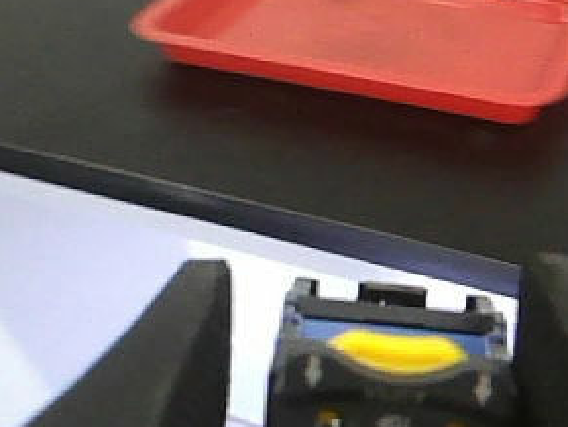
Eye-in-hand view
In the comparison between the point at (549, 378) and the point at (89, 34), the closer to the camera is the point at (549, 378).
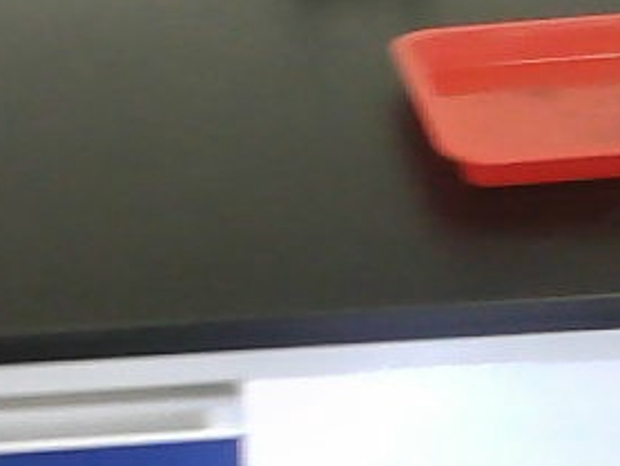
In the comparison between the point at (230, 433) and the point at (235, 47), the closer to the camera is the point at (230, 433).
